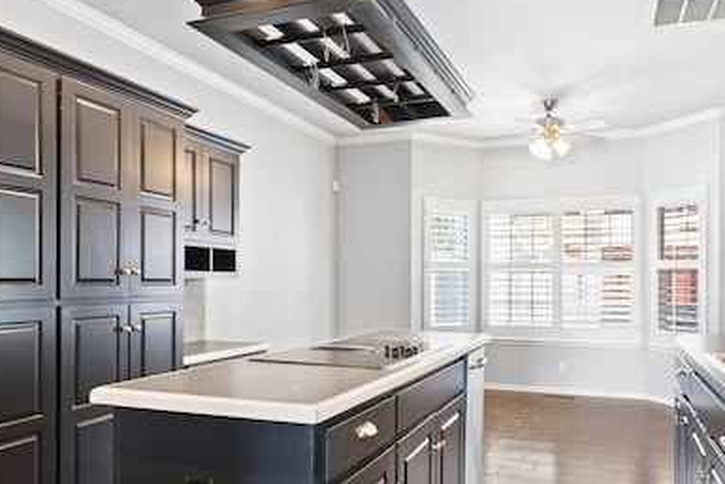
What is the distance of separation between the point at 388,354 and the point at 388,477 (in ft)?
1.90

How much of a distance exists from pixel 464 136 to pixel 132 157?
154 inches

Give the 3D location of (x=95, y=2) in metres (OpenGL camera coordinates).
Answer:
(-1.48, 1.34, -3.49)

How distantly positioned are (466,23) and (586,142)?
2933 millimetres

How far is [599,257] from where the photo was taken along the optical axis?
19.0 ft

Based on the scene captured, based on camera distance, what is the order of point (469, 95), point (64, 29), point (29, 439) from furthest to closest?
point (64, 29) > point (29, 439) > point (469, 95)

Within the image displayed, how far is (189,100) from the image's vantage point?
4.35 m

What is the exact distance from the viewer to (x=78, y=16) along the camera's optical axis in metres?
3.53

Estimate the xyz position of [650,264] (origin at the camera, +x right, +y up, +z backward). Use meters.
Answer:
(3.08, -0.24, -5.45)

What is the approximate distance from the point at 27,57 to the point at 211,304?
7.06 ft

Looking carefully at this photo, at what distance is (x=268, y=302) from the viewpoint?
5.08m

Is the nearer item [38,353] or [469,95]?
[469,95]

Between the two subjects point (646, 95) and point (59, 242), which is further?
point (646, 95)

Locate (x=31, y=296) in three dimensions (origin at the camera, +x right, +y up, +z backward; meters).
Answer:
(-1.41, -0.25, -2.60)

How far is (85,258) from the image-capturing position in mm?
2848

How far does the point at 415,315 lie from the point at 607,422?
226cm

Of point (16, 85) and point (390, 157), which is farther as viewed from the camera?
point (390, 157)

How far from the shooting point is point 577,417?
15.6 ft

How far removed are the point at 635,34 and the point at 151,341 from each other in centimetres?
351

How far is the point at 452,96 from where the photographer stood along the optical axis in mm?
2031

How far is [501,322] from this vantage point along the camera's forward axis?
614 centimetres

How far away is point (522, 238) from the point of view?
6149 mm

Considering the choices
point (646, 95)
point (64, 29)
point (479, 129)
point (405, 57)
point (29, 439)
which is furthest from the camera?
point (479, 129)
